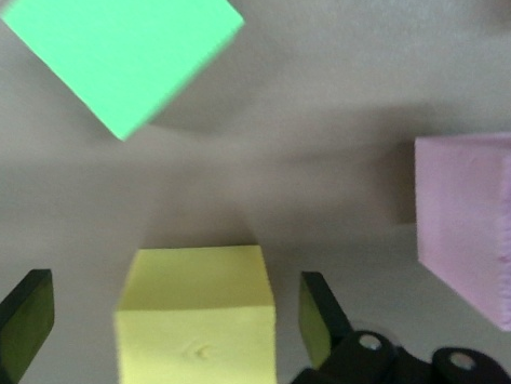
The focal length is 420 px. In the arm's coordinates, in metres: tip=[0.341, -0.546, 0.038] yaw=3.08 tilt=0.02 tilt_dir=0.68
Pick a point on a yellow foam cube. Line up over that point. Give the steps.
Yellow foam cube: at (195, 316)
Going straight down, the gripper lands at: (175, 295)
Gap right in the picture ≈ 0.007 m
Gap up in the picture ≈ -0.004 m
Picture right, in the arm's axes = (cos(yaw), sin(yaw)) = (cos(3.08), sin(3.08)) = (-0.998, 0.062)
Picture up, in the arm's axes = (-sin(yaw), cos(yaw)) = (-0.062, -0.998)
Move = gap right × picture right + gap up × picture up = 0.007 × (-0.998, 0.062) + (-0.004) × (-0.062, -0.998) = (-0.007, 0.004) m
New position = tip + move = (0.341, -0.546) + (-0.007, 0.004) = (0.334, -0.542) m
Length of the move = √((-0.007)² + 0.004²) = 0.008 m
Lined up before the move (within 0.02 m)? 0.008 < 0.02, so yes
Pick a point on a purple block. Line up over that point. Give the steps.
Purple block: at (478, 185)
Going straight down, the gripper lands at: (175, 295)
Gap right in the picture ≈ 0.107 m
Gap up in the picture ≈ 0.045 m
Picture right, in the arm's axes = (cos(yaw), sin(yaw)) = (cos(3.08), sin(3.08)) = (-0.998, 0.062)
Picture up, in the arm's axes = (-sin(yaw), cos(yaw)) = (-0.062, -0.998)
Move = gap right × picture right + gap up × picture up = 0.107 × (-0.998, 0.062) + 0.045 × (-0.062, -0.998) = (-0.110, -0.038) m
New position = tip + move = (0.341, -0.546) + (-0.110, -0.038) = (0.231, -0.584) m
Length of the move = √((-0.110)² + (-0.038)²) = 0.116 m
Lined up before the move (within 0.02 m)? 0.116 ≥ 0.02, so no
